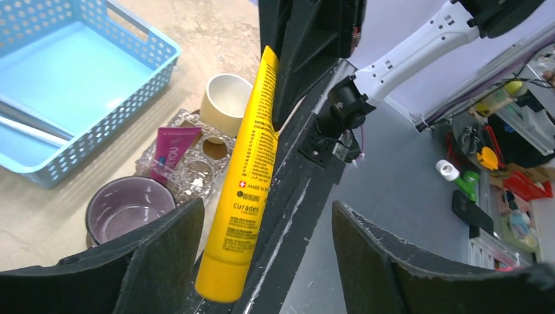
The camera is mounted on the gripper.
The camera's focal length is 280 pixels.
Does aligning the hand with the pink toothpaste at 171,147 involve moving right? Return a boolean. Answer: false
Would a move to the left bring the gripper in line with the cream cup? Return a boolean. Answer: true
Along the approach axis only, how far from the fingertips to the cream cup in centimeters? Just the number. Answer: 27.5
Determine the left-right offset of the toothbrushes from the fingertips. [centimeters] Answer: 34.9 left
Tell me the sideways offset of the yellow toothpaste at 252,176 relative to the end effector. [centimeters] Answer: 0.9 left
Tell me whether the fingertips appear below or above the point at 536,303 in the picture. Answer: above
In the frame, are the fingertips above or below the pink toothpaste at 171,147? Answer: below
